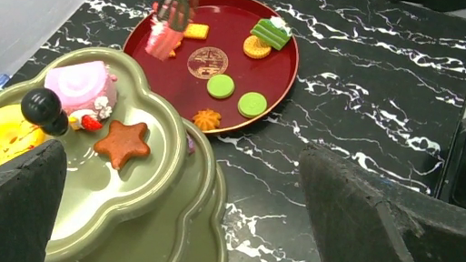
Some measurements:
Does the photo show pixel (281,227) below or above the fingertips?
Below

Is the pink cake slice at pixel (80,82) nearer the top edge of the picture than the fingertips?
Yes

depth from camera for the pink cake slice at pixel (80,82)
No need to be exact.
34cm

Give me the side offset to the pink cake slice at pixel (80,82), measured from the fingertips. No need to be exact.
Left 9cm

